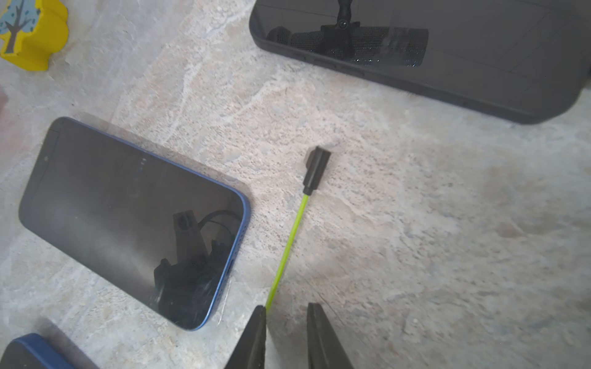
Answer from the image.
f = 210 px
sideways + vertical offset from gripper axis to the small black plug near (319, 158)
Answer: You'd move 1.5 centimetres right and 5.8 centimetres up.
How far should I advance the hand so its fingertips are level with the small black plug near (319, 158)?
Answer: About 3.7 centimetres along the axis.
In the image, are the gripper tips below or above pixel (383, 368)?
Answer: In the image, the gripper tips are above pixel (383, 368).
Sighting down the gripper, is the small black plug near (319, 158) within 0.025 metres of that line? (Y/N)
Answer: N
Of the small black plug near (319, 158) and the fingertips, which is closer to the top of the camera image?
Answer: The small black plug near (319, 158) is nearer the top of the camera image than the fingertips.
